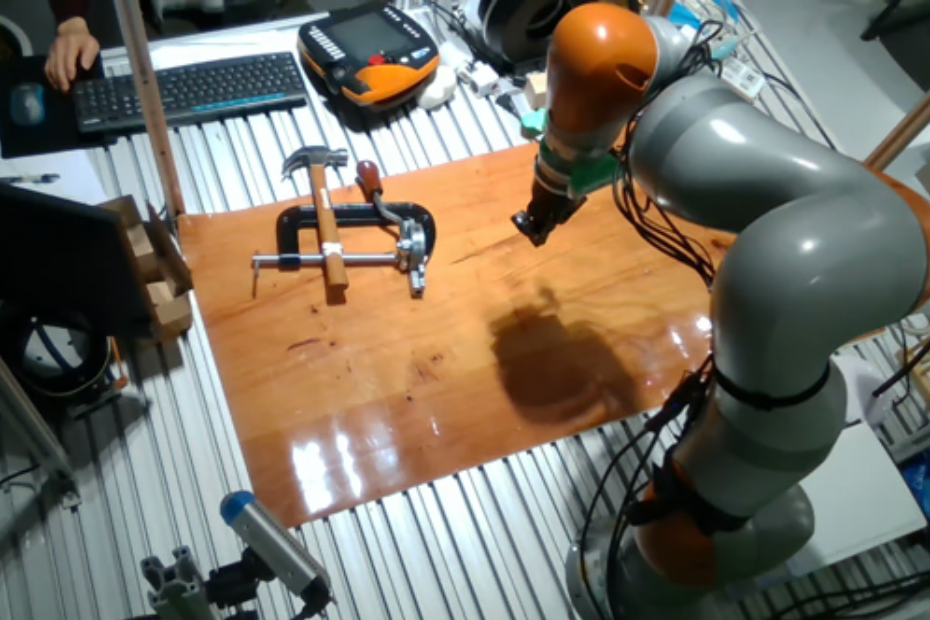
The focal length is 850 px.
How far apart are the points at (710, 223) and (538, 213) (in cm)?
40.2
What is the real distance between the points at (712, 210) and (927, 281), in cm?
20.3
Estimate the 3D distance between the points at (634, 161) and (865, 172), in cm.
22.2
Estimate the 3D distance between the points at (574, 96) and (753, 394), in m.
0.412
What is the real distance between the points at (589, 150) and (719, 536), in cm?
49.7
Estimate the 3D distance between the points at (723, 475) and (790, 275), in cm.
27.3
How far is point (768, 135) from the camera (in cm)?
82.2
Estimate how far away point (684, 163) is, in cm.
84.3
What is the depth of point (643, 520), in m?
0.979
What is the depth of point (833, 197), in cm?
75.4
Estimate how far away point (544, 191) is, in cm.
120.3
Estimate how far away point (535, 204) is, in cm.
123.8
